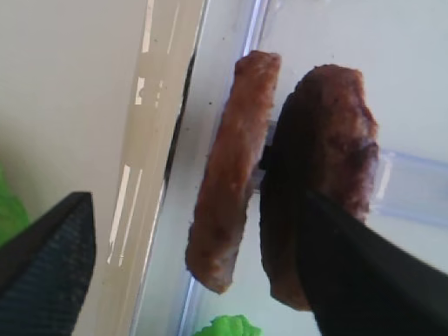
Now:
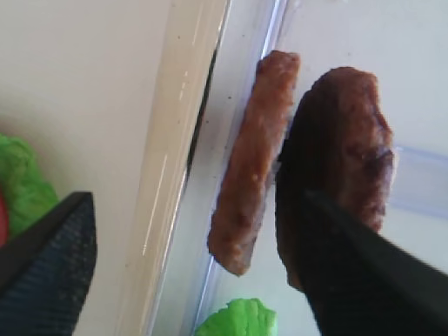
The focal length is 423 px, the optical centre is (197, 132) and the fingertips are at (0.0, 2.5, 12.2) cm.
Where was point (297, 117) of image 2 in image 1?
[281, 121]
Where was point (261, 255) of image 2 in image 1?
[243, 270]
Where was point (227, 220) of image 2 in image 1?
[205, 233]
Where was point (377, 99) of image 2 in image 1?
[362, 92]
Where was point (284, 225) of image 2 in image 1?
[269, 235]
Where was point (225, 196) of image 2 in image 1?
[203, 207]
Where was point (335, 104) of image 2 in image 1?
[318, 99]
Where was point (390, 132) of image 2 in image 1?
[375, 125]
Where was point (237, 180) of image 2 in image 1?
[215, 189]
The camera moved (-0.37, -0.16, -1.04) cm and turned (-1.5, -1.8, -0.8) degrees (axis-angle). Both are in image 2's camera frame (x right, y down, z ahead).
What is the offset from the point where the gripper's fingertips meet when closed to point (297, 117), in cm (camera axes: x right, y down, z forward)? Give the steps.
Same point in image 1: (281, 121)
Lens distortion: small
Without the rotation = (281, 121) rotated by (1.5, 1.8, 0.8) degrees = (295, 111)
Parallax in y = 111 - 117 = -6 px, too small to triangulate
Estimated depth ≈ 20.0 cm
Right of the camera = (x - centre x) * depth / focal length = (297 - 197) * 20.0 / 423 = 4.7 cm
Down from the camera = (y - centre y) * depth / focal length = (117 - 132) * 20.0 / 423 = -0.7 cm
From the fingertips = (right, down, depth) - fingertips = (4.7, -0.7, 20.0) - (0.0, 2.5, 12.2) = (4.7, -3.2, 7.8) cm
Would closing now pinch that exact spot? no
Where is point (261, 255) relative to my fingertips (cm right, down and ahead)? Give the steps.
Same point in image 1: (243, 270)
Lens distortion: small
Without the rotation = (243, 270) rotated by (1.5, 1.8, 0.8) degrees = (254, 259)
Parallax in x = 254 - 261 = -7 px, too small to triangulate
Estimated depth ≈ 23.6 cm
Right of the camera = (x - centre x) * depth / focal length = (261 - 197) * 23.6 / 423 = 3.6 cm
Down from the camera = (y - centre y) * depth / focal length = (255 - 132) * 23.6 / 423 = 6.9 cm
From the fingertips = (right, down, depth) - fingertips = (3.6, 6.9, 23.6) - (0.0, 2.5, 12.2) = (3.6, 4.4, 11.4) cm
Would closing now pinch that exact spot? no
